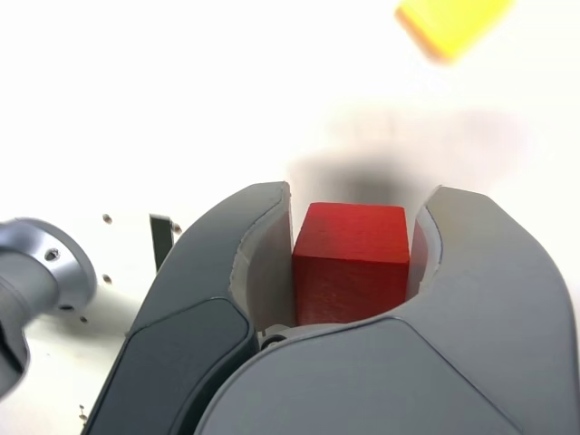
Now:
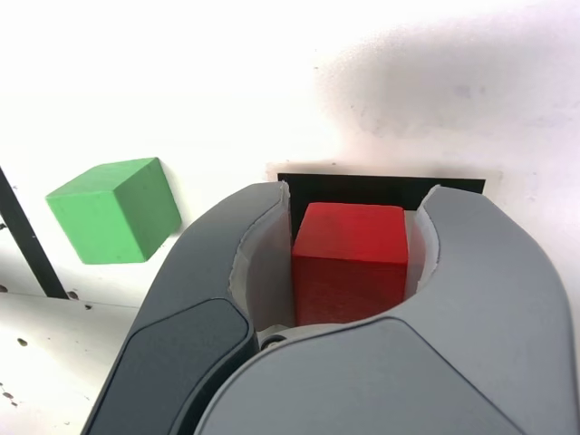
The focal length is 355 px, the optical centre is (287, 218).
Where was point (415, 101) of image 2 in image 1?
hidden
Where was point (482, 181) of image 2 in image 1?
hidden
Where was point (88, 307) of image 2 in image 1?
hidden
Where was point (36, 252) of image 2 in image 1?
hidden
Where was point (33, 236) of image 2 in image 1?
hidden
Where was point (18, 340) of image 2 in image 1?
hidden
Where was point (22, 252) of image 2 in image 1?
hidden
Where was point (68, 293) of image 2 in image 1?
hidden
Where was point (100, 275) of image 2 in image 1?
hidden
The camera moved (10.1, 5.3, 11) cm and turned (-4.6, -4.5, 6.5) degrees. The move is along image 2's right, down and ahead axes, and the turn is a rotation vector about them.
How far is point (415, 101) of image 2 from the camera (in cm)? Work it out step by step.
Same point in image 1: hidden, so can't triangulate
Estimated depth ≈ 14.9 cm
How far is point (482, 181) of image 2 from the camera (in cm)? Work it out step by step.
Same point in image 1: hidden, so can't triangulate
Estimated depth ≈ 16.1 cm
